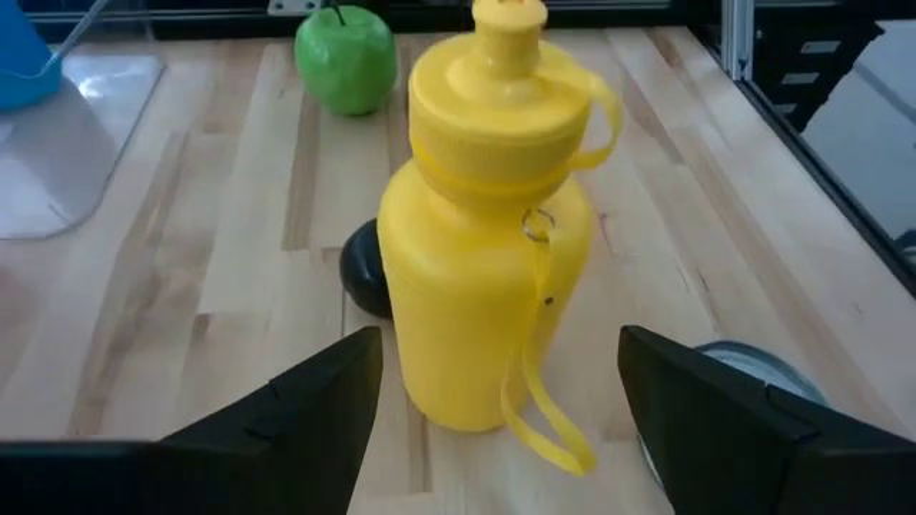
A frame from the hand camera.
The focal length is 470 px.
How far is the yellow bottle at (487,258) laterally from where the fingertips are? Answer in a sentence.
To be in line with the yellow bottle at (487,258), the fingertips should slide 0.3 centimetres to the left.
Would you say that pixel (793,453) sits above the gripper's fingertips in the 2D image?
No.
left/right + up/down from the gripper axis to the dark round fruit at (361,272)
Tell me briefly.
It's 6.4 centimetres to the left and 3.4 centimetres down.
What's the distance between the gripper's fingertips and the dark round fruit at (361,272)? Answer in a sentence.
Measured at the fingertips, my distance to the dark round fruit at (361,272) is 15.2 centimetres.
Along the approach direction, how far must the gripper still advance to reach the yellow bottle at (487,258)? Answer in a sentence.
Projected onto the approach axis, the distance from the fingertips to the yellow bottle at (487,258) comes to 3.2 centimetres.
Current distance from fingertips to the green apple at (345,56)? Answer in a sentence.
From the end effector fingertips to the green apple at (345,56) it is 30.7 centimetres.
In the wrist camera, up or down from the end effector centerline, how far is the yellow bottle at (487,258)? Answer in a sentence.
Looking through the wrist camera, the vertical separation between the gripper's forward line and the yellow bottle at (487,258) is 1.0 centimetres up.
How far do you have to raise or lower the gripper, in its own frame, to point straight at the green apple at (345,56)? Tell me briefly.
Shift 8.2 centimetres up.
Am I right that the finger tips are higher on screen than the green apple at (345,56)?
No.
